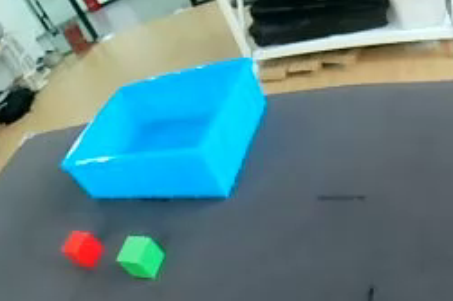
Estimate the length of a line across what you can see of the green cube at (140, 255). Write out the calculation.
Real size ≈ 4.3 cm
Endpoints: (122, 247), (161, 266)
Size in the image = √((161 - 122)² + (266 - 247)²) = 43 px
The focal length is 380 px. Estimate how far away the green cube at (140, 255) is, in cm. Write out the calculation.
Depth = focal length × real size / size in the image = 380 × 4.3 / 43 = 38.0 cm
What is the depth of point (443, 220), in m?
0.288
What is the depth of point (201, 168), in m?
0.373
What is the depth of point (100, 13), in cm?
370.4
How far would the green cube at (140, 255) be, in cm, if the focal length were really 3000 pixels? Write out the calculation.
Depth = focal length × real size / size in the image = 3000 × 4.3 / 43 = 300.0 cm
